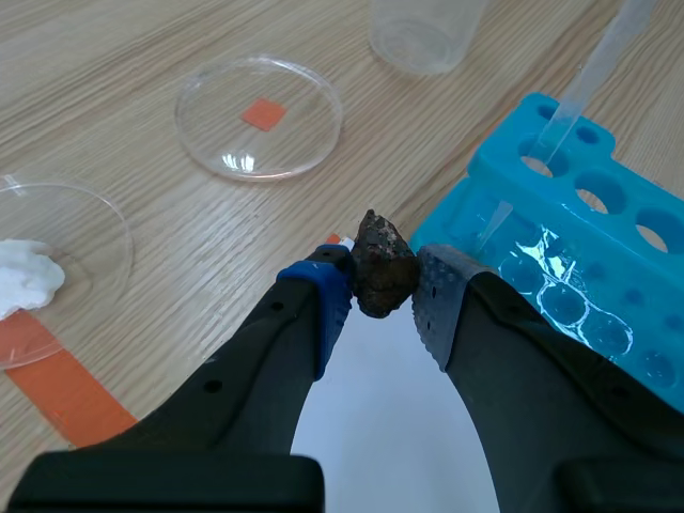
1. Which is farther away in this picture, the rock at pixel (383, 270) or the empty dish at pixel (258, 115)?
The empty dish
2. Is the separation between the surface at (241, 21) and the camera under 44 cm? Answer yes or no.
Yes
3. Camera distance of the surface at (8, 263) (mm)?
Around 164 mm
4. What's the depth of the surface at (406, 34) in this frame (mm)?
Around 253 mm
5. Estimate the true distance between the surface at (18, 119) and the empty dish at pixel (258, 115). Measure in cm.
Around 12.5 cm
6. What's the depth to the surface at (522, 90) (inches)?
Around 10.8 in
